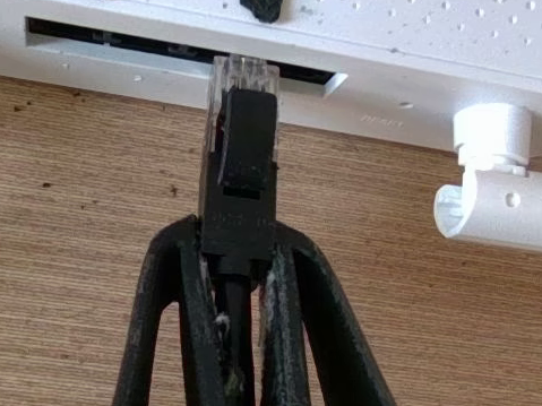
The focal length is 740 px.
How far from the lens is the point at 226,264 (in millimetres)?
113

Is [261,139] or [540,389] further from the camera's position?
[540,389]

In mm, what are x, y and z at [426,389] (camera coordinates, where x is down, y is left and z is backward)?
(41, -34, -164)

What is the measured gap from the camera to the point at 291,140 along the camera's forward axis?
16.9cm

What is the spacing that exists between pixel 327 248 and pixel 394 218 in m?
0.02

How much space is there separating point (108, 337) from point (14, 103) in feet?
0.17

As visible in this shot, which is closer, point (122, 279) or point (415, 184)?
point (122, 279)

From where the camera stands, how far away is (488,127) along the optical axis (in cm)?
15.0

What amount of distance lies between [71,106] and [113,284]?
39 mm

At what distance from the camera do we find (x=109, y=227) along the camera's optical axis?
0.491ft

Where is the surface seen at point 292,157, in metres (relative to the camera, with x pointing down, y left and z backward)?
(-0.010, -0.004, -0.168)

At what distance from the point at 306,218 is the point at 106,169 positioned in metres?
0.04

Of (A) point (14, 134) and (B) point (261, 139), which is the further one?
(A) point (14, 134)

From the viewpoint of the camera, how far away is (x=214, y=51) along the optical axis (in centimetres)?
14.4

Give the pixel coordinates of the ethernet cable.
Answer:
[239, 155]

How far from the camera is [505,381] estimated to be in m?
0.17

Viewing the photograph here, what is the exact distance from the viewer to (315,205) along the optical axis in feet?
0.55

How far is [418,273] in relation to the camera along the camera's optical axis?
0.17m
